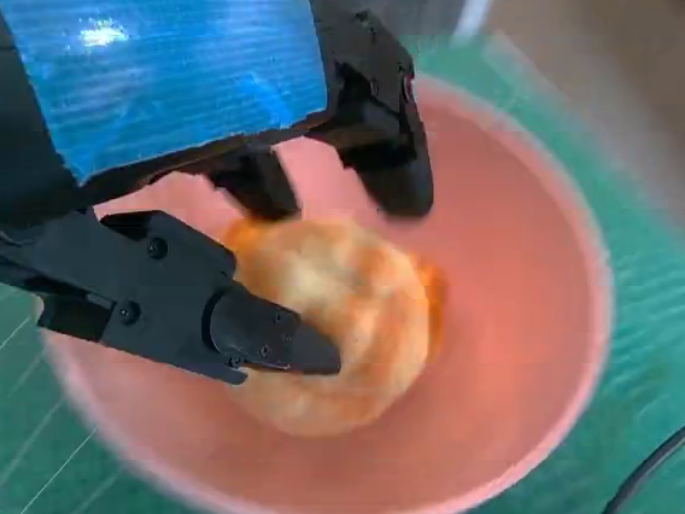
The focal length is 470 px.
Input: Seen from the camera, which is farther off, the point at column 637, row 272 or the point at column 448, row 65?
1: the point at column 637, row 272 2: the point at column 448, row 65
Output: 2
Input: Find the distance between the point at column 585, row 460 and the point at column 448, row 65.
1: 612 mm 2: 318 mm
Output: 2
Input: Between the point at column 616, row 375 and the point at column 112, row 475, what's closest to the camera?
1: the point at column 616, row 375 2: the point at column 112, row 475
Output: 2
